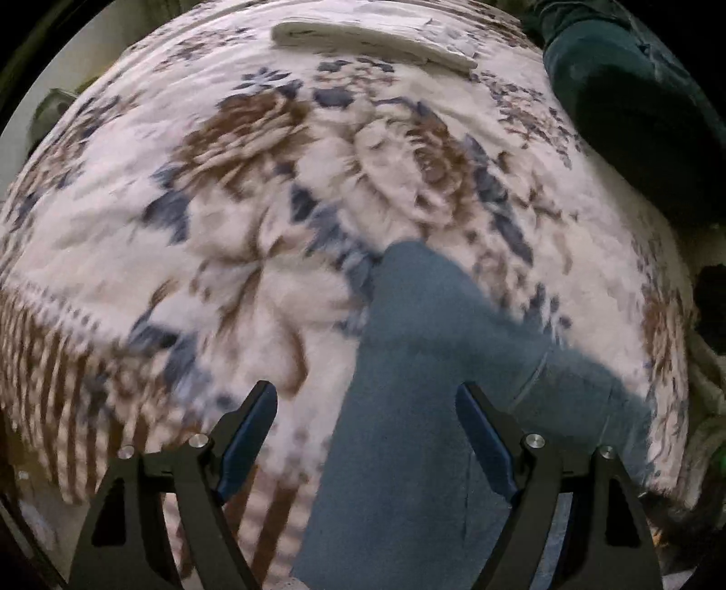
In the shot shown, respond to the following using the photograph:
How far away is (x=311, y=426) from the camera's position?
182 mm

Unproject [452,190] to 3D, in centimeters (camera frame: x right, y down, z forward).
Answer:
(8.8, -11.4, 25.2)

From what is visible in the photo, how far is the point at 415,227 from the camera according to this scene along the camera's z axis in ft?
0.785

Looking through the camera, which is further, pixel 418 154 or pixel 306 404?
pixel 418 154

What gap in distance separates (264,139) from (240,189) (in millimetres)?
67

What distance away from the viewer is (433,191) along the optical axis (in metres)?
0.249

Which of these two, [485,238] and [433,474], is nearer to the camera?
[433,474]

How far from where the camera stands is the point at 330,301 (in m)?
0.211

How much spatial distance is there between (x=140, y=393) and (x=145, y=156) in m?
0.280

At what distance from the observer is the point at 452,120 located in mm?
275

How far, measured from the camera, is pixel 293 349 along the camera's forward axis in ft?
0.644

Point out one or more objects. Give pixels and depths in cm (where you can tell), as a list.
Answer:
- floral bedspread (227, 191): 22.3 cm
- folded white cloth (371, 39)

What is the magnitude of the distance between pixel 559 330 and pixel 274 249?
281 mm

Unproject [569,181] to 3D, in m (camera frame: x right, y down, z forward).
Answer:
(0.292, -0.177, 0.291)

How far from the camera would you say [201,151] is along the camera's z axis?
23.2 centimetres

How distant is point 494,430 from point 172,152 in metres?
0.378

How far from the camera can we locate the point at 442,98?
0.928 feet
